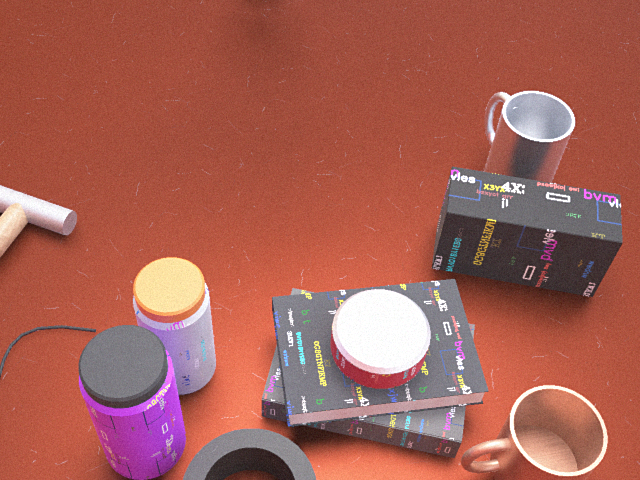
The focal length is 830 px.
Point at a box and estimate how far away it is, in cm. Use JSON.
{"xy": [527, 231], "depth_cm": 79.4}
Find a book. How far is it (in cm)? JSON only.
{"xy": [349, 400], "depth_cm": 70.6}
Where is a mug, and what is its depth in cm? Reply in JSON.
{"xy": [531, 122], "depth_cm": 91.1}
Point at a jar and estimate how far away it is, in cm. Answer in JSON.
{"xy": [178, 318], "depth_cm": 66.4}
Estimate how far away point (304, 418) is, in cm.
71.0
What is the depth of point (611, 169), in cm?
96.8
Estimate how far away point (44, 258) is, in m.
0.852
